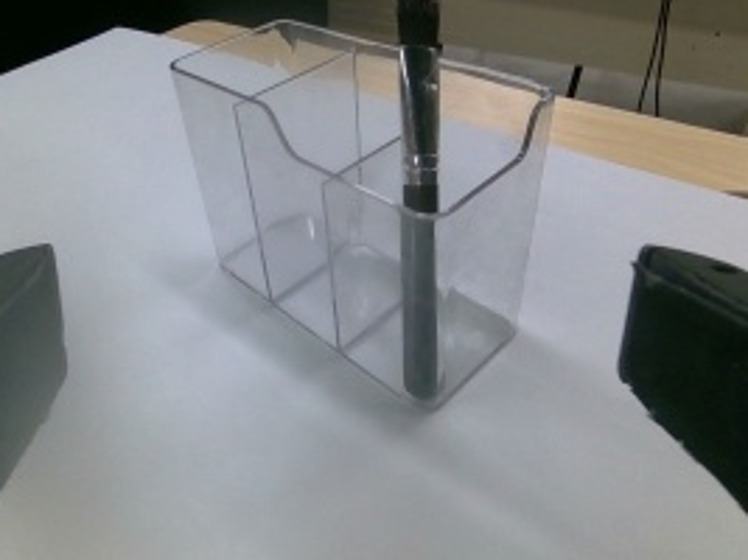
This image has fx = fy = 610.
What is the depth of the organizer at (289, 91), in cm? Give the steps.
Actual span ≈ 13.1 cm
Edges: (197, 173), (526, 255)
Apparent span = √((526 − 197)² + (255 − 173)²) = 339 px
Depth = focal length × actual span ÷ apparent span = 610 × 13.1 ÷ 339 = 23.6 cm
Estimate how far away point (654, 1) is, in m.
1.204
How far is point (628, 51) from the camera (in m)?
1.283
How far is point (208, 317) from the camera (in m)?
0.262
